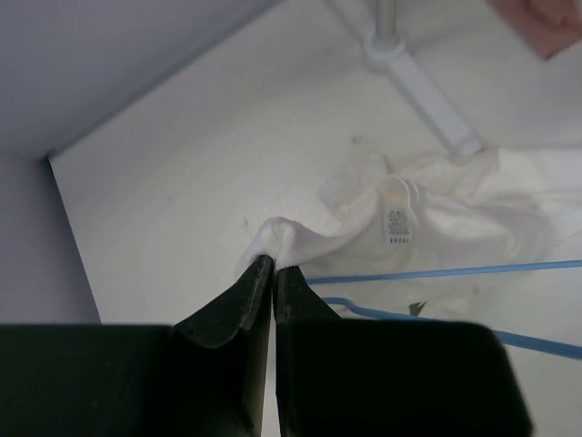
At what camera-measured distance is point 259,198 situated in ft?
1.677

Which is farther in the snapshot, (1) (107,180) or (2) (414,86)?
(1) (107,180)

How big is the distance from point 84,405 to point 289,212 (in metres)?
0.467

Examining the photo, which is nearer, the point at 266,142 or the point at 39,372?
the point at 39,372

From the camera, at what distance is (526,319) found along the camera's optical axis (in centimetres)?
39.8

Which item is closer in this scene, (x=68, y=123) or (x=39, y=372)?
(x=39, y=372)

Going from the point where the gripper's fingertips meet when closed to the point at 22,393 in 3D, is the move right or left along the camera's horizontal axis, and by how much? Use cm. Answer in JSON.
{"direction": "left", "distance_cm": 1.8}

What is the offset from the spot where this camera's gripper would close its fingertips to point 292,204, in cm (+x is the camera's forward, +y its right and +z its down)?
(34.6, 1.2, -4.4)

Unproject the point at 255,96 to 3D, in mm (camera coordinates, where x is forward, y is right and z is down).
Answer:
(535, -48, -193)

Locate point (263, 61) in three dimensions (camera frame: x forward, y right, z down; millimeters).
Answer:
(540, -37, -248)

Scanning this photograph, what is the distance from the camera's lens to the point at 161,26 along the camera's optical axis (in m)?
0.524

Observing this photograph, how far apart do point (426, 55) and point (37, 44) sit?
0.519m

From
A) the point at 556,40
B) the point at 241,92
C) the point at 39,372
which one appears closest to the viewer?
the point at 39,372

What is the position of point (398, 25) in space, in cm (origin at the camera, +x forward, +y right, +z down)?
(48.7, 15.4, -27.3)

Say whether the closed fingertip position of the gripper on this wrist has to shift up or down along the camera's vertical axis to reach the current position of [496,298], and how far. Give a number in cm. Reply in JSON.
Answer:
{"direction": "down", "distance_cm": 6.9}

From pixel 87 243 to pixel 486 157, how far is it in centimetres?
60.9

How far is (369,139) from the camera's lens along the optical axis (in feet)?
1.566

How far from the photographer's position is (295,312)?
0.285 ft

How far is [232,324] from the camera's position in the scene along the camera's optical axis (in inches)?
3.20

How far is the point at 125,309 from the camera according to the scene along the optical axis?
550 millimetres

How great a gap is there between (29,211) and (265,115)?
42.0 cm

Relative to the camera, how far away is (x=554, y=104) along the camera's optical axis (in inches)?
16.52

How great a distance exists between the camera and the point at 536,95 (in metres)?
0.426

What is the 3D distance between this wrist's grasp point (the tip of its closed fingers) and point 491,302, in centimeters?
36.4

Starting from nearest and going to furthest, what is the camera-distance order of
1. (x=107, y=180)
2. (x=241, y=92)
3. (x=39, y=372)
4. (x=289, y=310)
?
(x=39, y=372), (x=289, y=310), (x=241, y=92), (x=107, y=180)

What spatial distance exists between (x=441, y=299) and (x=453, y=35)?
1.124 feet

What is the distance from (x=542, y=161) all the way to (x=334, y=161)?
24.8cm
